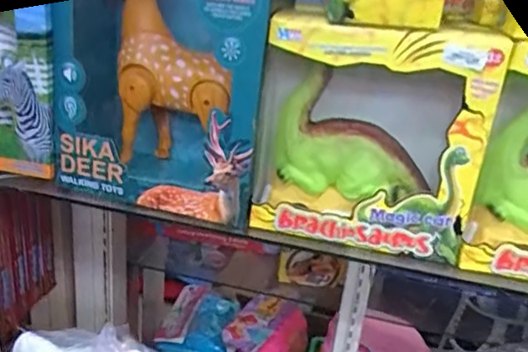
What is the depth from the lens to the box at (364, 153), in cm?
51.5
